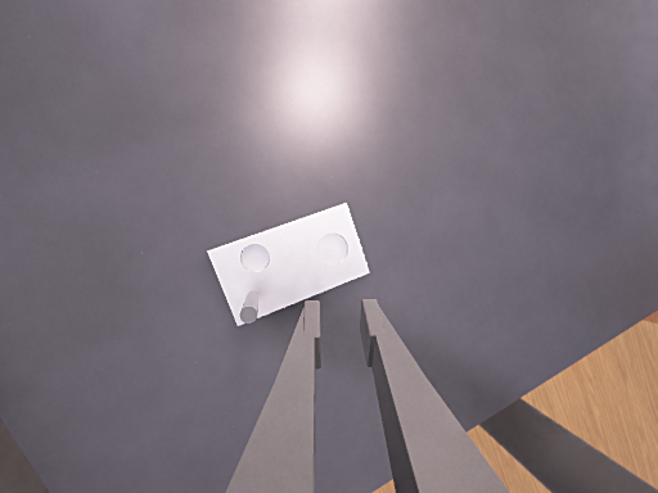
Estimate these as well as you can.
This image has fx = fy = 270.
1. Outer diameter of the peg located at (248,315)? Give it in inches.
0.4
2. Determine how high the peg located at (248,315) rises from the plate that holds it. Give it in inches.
1.8
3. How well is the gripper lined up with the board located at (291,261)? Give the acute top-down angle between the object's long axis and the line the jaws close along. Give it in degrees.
18
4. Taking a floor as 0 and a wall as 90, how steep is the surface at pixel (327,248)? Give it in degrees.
0
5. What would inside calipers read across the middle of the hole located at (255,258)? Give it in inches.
0.9
